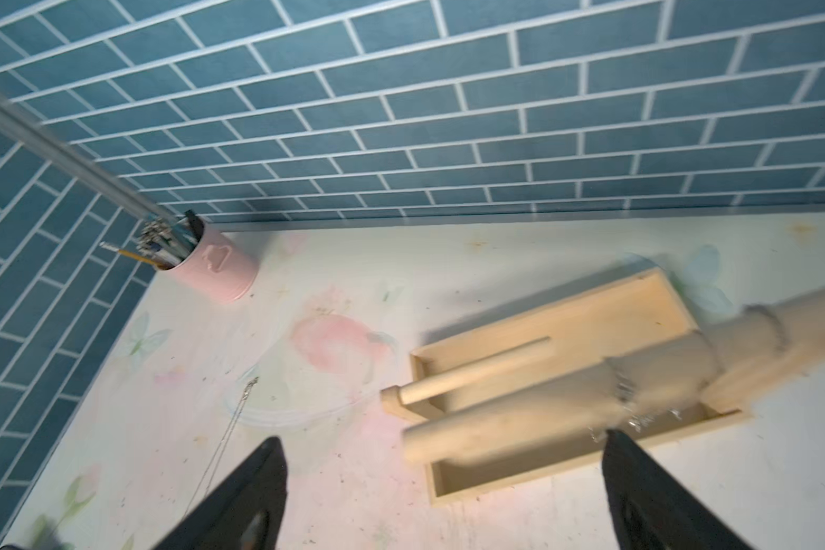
> Report the distance the jewelry display stand seen at column 532, row 410 lies ahead of the fingertips along the gripper's heading.
6.3 cm
> State the lateral offset of the jewelry display stand seen at column 532, row 410 with respect to the gripper tips.
right: 4.8 cm
